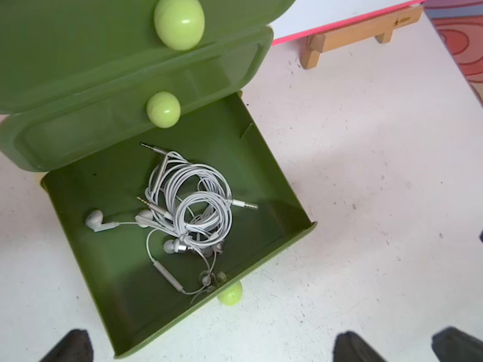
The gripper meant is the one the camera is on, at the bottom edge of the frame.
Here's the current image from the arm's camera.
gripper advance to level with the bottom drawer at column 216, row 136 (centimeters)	26
